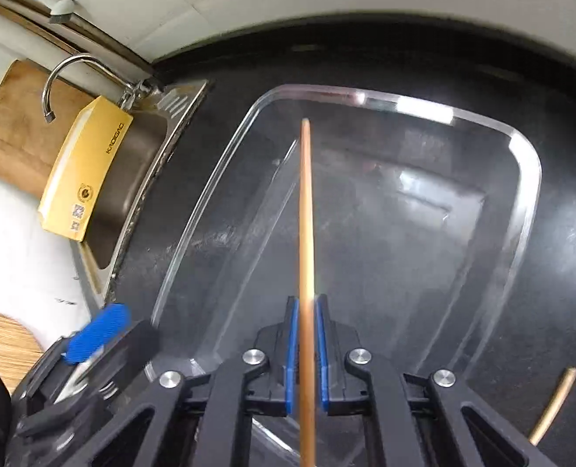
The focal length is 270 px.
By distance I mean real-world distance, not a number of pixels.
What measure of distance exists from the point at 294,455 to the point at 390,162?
232 millimetres

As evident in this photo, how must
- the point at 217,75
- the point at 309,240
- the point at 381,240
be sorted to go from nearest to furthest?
1. the point at 309,240
2. the point at 381,240
3. the point at 217,75

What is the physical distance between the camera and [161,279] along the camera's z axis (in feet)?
0.929

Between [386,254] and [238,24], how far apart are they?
1.176ft

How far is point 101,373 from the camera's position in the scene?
83 millimetres

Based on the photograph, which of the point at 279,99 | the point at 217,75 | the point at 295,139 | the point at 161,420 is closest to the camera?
the point at 161,420

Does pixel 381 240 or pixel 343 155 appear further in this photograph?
pixel 343 155

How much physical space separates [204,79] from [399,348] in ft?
1.460

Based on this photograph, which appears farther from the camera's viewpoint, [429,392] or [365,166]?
[365,166]

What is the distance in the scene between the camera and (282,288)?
0.645 feet

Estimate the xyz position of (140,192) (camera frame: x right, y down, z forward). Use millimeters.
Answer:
(-215, -60, 347)

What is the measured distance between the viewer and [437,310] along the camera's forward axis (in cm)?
14.0

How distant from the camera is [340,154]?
20.0 cm

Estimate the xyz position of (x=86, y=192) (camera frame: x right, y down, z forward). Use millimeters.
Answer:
(-442, -91, 460)

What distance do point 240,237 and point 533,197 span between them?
212 mm

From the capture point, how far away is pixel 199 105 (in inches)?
13.81

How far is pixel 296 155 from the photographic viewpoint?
0.221m

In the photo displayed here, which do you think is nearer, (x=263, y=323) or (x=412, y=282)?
(x=412, y=282)

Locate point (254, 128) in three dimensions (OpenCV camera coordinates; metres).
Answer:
(-0.028, -0.085, 0.205)

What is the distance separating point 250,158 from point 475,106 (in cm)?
18.9

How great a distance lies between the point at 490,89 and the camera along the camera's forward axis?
0.493 ft

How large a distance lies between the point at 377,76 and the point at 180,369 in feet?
1.077

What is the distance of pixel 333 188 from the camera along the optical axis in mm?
196
